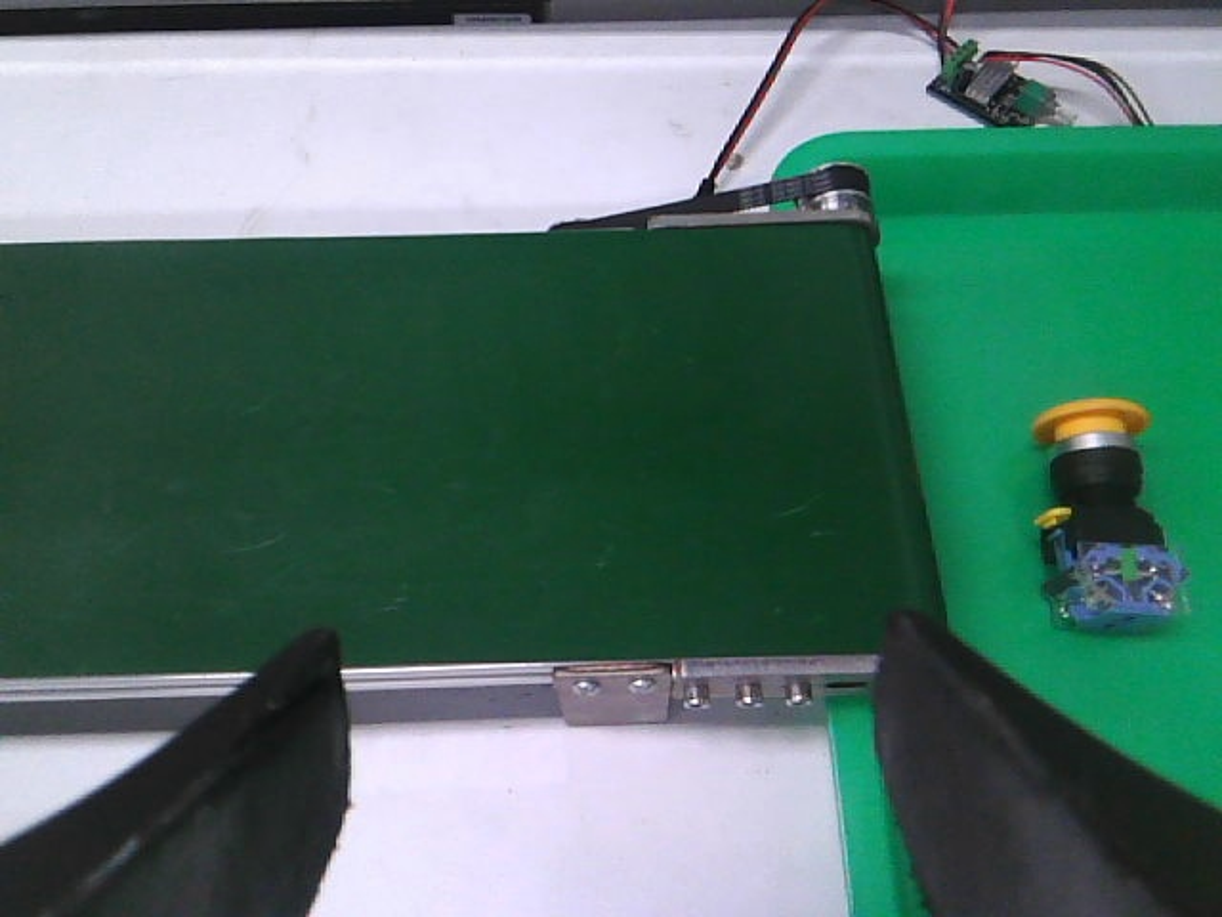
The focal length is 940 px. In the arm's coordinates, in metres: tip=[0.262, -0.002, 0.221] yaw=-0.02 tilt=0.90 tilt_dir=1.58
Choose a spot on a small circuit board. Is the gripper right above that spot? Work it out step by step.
Small circuit board: pixel (991, 83)
Where the gripper would land: (659, 880)
Gap right in the picture ~ 0.164 m
Gap up in the picture ~ 0.319 m
Picture right, in the arm's axes = (cos(yaw), sin(yaw)) = (cos(-0.02), sin(-0.02)) = (1.000, -0.020)
Picture up, in the arm's axes = (-sin(yaw), cos(yaw)) = (0.020, 1.000)
Move = gap right * picture right + gap up * picture up = 0.164 * (1.000, -0.020) + 0.319 * (0.020, 1.000) = (0.170, 0.316) m
Goal = tip + move = (0.262, -0.002) + (0.170, 0.316) = (0.432, 0.314) m
Length of the move = sqrt(0.170**2 + 0.316**2) = 0.359 m
Lined up (within 0.02 m)? 0.359 >= 0.02, so no
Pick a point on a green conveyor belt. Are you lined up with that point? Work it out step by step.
Green conveyor belt: pixel (440, 447)
Where the gripper would land: (659, 880)
Gap right in the picture ~ -0.059 m
Gap up in the picture ~ 0.111 m
Picture right, in the arm's axes = (cos(yaw), sin(yaw)) = (cos(-0.02), sin(-0.02)) = (1.000, -0.020)
Picture up, in the arm's axes = (-sin(yaw), cos(yaw)) = (0.020, 1.000)
Move = gap right * picture right + gap up * picture up = -0.059 * (1.000, -0.020) + 0.111 * (0.020, 1.000) = (-0.057, 0.112) m
Goal = tip + move = (0.262, -0.002) + (-0.057, 0.112) = (0.205, 0.110) m
Length of the move = sqrt((-0.057)**2 + 0.112**2) = 0.126 m
Lined up (within 0.02 m)? 0.126 >= 0.02, so no
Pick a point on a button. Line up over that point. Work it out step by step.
Button: pixel (1102, 520)
Where the gripper would land: (659, 880)
Gap right in the picture ~ 0.150 m
Gap up in the picture ~ 0.101 m
Picture right, in the arm's axes = (cos(yaw), sin(yaw)) = (cos(-0.02), sin(-0.02)) = (1.000, -0.020)
Picture up, in the arm's axes = (-sin(yaw), cos(yaw)) = (0.020, 1.000)
Move = gap right * picture right + gap up * picture up = 0.150 * (1.000, -0.020) + 0.101 * (0.020, 1.000) = (0.152, 0.098) m
Goal = tip + move = (0.262, -0.002) + (0.152, 0.098) = (0.414, 0.096) m
Length of the move = sqrt(0.152**2 + 0.098**2) = 0.181 m
Already lined up (within 0.02 m)? 0.181 >= 0.02, so no
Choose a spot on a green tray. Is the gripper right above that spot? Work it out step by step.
Green tray: pixel (1012, 342)
Where the gripper would land: (659, 880)
Gap right in the picture ~ 0.148 m
Gap up in the picture ~ 0.189 m
Picture right, in the arm's axes = (cos(yaw), sin(yaw)) = (cos(-0.02), sin(-0.02)) = (1.000, -0.020)
Picture up, in the arm's axes = (-sin(yaw), cos(yaw)) = (0.020, 1.000)
Move = gap right * picture right + gap up * picture up = 0.148 * (1.000, -0.020) + 0.189 * (0.020, 1.000) = (0.152, 0.186) m
Goal = tip + move = (0.262, -0.002) + (0.152, 0.186) = (0.414, 0.184) m
Length of the move = sqrt(0.152**2 + 0.186**2) = 0.240 m
Lined up (within 0.02 m)? 0.240 >= 0.02, so no
